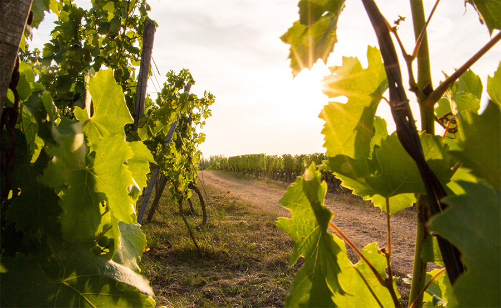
Okay, the weathered wooden stake at (143, 70) versus the wooden vineyard post at (157, 167): which one's closer to the camera? the weathered wooden stake
Is the weathered wooden stake at (143, 70) more than 0.22 m wide, edge to edge? Yes or no? no
Measure the wooden vineyard post at (157, 167) to the weathered wooden stake at (143, 70), straight line. 1.61 m
